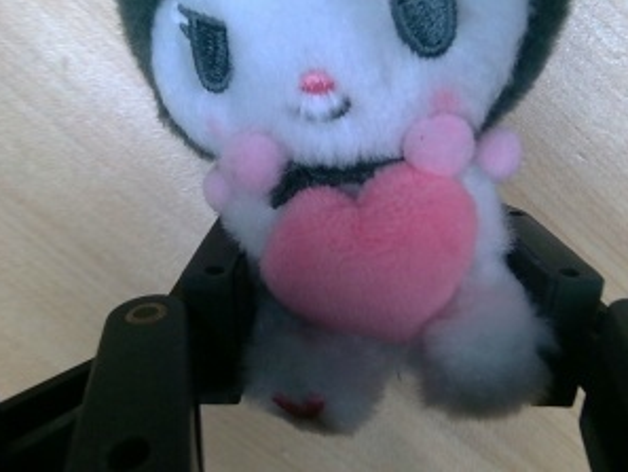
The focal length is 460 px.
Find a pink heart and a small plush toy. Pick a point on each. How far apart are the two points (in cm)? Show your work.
Pink heart: at (366, 255), depth ≈ 6.2 cm
Small plush toy: at (339, 75), depth ≈ 5.8 cm
Gap across the image ≈ 2.3 cm
Depth gap = 6.2 − 5.8 = 0.4 cm
Straight-line distance = √(gap across the image² + depth gap²) = √(2.3² + 0.4²) = 2.3 cm
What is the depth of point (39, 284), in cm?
12.6
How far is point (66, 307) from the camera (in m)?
0.128
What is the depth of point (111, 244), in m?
0.123
